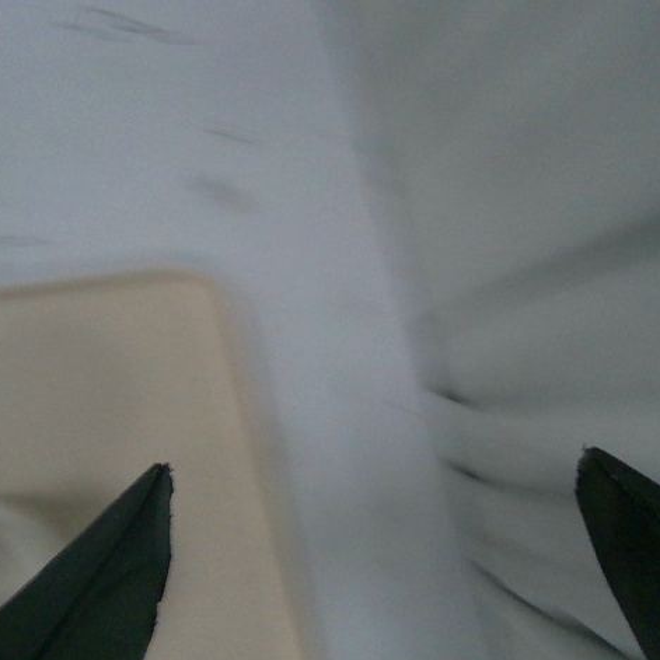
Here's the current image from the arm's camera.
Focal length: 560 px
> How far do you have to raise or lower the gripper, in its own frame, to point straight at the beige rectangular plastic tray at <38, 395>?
down 4.3 inches
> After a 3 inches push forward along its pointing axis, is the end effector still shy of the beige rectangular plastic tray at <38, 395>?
yes
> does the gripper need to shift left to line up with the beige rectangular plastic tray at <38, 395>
yes
